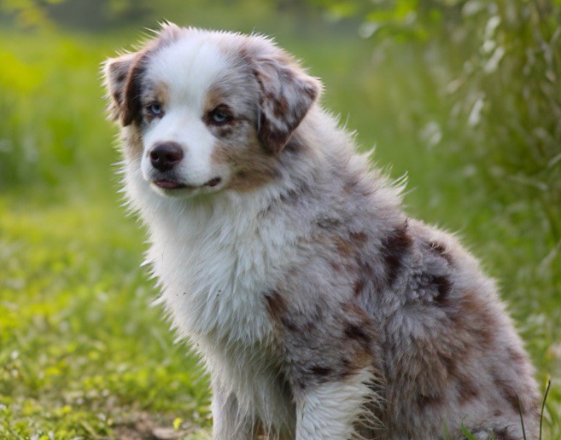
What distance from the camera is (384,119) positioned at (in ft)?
30.2

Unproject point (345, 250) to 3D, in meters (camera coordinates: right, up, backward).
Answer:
(0.22, -0.10, -3.31)

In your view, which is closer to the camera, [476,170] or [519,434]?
[519,434]

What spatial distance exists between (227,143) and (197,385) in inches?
70.7

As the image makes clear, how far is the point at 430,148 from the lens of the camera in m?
7.39

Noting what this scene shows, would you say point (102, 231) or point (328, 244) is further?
point (102, 231)

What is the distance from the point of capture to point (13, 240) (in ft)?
21.3

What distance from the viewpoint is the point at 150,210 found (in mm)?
3561

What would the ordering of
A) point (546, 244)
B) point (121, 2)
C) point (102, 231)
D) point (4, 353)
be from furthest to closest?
point (121, 2), point (102, 231), point (546, 244), point (4, 353)

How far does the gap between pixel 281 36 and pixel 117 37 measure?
292cm

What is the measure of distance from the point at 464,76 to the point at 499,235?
3.55ft

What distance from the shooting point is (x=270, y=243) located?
3.29 m

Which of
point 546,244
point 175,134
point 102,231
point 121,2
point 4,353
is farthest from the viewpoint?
point 121,2

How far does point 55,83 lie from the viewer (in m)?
10.9

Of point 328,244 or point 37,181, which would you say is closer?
point 328,244

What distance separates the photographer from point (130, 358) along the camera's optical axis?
5.01 meters

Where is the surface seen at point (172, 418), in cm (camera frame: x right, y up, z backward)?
(-51, -94, -450)

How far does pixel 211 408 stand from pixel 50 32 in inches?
399

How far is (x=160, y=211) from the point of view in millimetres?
3526

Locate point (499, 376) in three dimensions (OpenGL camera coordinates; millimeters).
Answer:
(781, -558, -3455)

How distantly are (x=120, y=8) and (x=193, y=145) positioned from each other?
1284 centimetres

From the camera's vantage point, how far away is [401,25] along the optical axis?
6.43 m

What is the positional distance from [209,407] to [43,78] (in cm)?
704
